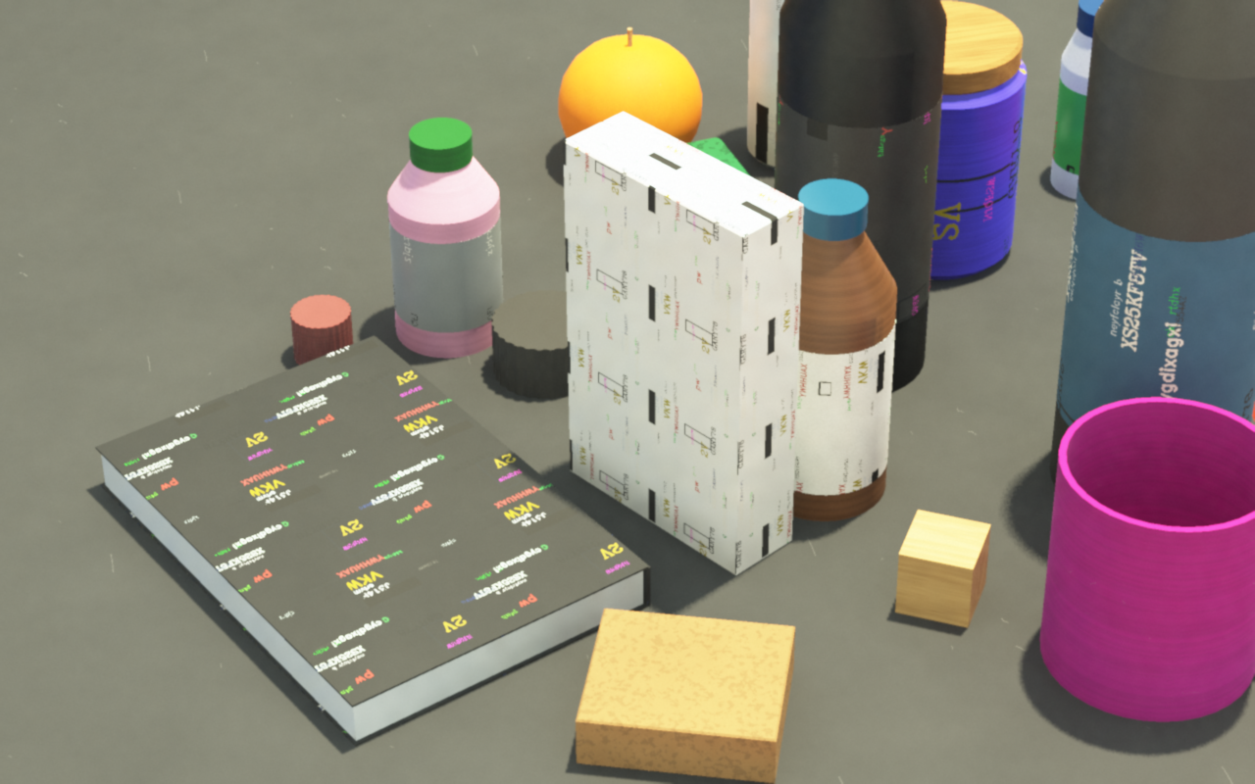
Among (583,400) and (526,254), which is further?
(526,254)

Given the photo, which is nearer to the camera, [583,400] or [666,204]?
[666,204]

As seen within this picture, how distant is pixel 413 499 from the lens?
1.28 m

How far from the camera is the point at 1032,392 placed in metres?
1.38

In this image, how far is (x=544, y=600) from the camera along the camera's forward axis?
3.997ft

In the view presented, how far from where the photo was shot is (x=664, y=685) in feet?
3.84

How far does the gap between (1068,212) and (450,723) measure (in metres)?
0.50

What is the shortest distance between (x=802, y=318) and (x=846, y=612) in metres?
0.13

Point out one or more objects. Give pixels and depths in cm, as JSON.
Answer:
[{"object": "book", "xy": [371, 535], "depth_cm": 125.5}]

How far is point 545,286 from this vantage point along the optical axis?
4.781 ft

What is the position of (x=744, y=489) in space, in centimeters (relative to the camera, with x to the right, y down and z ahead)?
(5.1, 4.2, 124.2)

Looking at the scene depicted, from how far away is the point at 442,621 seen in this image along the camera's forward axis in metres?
1.21

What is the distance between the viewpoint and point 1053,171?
1531 millimetres

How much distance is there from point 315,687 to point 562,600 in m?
0.11

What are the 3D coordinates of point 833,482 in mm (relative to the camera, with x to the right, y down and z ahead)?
(93, 41, 1285)

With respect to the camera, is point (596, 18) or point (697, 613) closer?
point (697, 613)

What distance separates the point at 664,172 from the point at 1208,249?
23.1cm

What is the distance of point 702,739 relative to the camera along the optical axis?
114.9 cm
